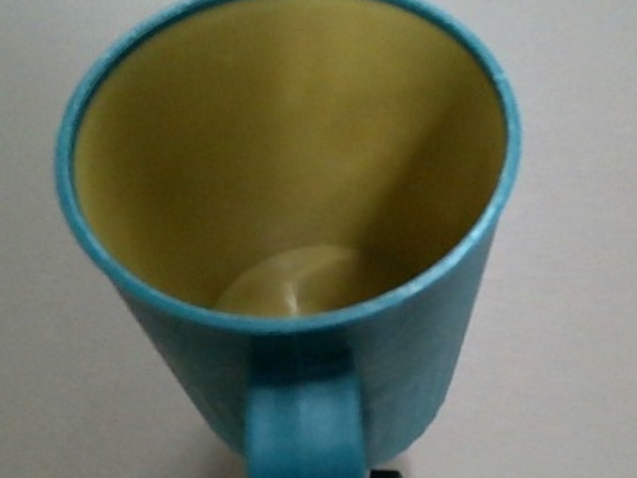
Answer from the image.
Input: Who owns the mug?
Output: I can't tell from the photo who owns it.
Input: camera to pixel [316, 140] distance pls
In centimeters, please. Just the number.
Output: 17.6
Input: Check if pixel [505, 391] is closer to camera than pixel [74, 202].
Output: No.
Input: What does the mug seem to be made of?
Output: It looks like glazed ceramic, though it could be a hard plastic.
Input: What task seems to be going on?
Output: The camera is held over a mug near its handle, perhaps to pick it up, though the photo doesn't make the task certain.
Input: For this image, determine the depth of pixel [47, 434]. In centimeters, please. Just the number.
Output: 24.6
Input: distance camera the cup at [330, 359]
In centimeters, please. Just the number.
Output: 10.8
